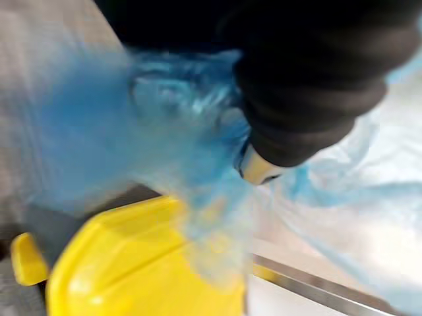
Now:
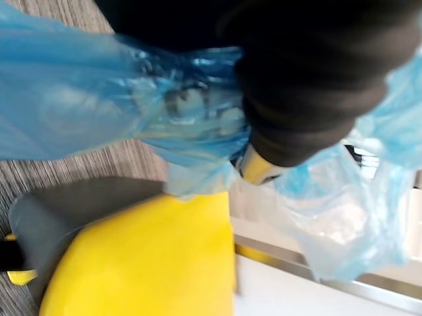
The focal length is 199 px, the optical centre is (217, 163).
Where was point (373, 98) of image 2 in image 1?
on the gripper
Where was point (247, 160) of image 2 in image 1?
on the gripper
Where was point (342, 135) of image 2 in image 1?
on the gripper
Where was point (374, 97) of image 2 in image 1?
on the gripper
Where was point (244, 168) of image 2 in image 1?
on the gripper
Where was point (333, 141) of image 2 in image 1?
on the gripper
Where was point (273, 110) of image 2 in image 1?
on the gripper
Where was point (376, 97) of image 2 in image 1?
on the gripper
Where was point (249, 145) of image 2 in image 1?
on the gripper
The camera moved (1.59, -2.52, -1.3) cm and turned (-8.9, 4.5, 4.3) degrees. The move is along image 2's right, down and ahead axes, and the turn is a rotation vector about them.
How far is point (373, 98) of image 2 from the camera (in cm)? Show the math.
In image 1: it moves with the camera, so can't triangulate
Depth ≈ 6.0 cm
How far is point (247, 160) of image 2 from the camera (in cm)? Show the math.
In image 1: it moves with the camera, so can't triangulate
Depth ≈ 10.2 cm
